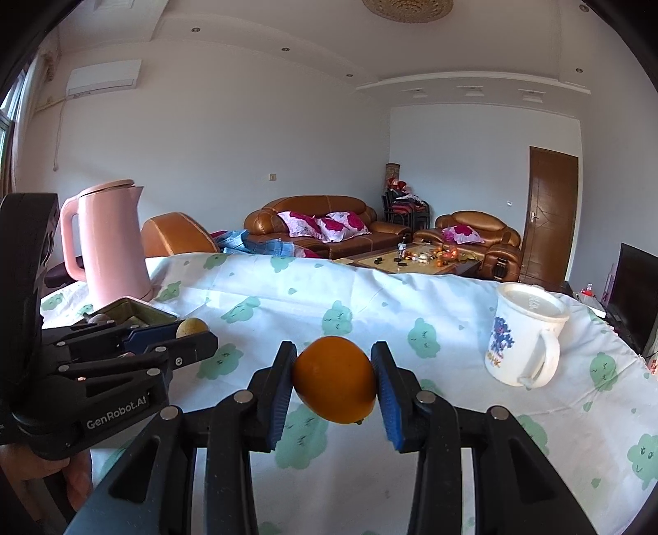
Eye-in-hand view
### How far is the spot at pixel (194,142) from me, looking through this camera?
around 198.3 cm

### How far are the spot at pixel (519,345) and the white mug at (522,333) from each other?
around 1.4 cm

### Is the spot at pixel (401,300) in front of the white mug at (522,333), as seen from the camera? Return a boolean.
false

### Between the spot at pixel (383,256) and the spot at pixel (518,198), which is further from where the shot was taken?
the spot at pixel (518,198)

